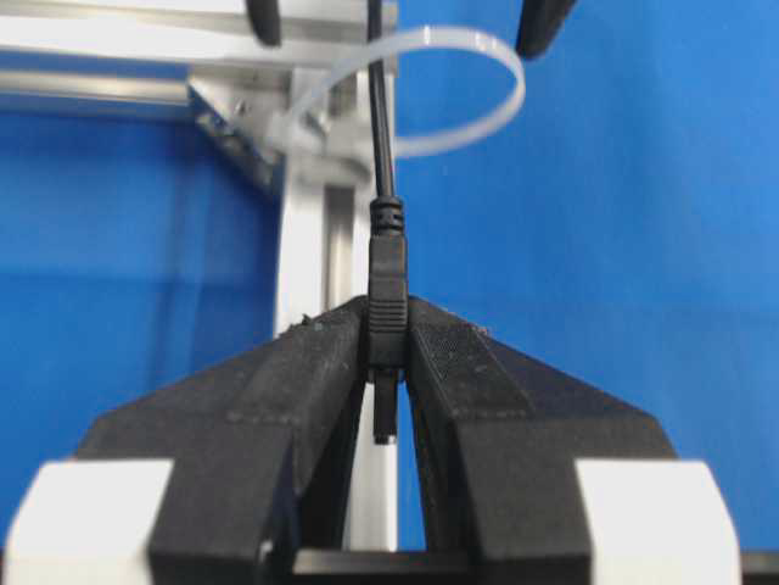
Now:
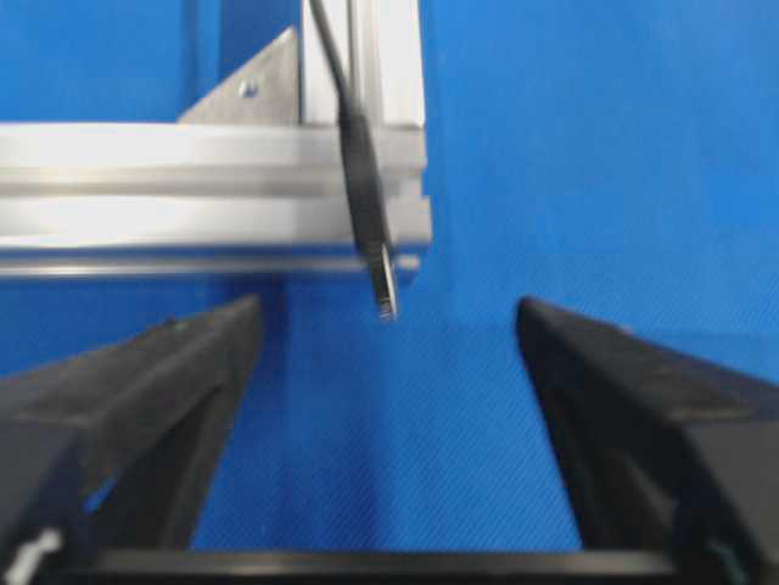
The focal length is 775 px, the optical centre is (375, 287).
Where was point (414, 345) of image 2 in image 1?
out of view
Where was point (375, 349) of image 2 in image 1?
out of view
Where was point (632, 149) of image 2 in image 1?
out of view
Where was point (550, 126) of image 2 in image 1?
out of view
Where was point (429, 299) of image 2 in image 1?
out of view
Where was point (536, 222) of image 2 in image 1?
out of view
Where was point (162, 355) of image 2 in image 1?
on the gripper
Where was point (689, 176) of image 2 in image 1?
out of view
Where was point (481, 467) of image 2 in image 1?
out of view
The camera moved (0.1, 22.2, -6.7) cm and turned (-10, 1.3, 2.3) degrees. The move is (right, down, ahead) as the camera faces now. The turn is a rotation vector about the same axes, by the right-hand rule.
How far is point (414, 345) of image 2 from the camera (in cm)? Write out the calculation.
Same point in image 1: out of view, so can't triangulate
Depth by eye: about 20.2 cm
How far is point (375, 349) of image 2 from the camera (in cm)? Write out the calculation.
Same point in image 1: out of view, so can't triangulate
Depth by eye: about 20.0 cm
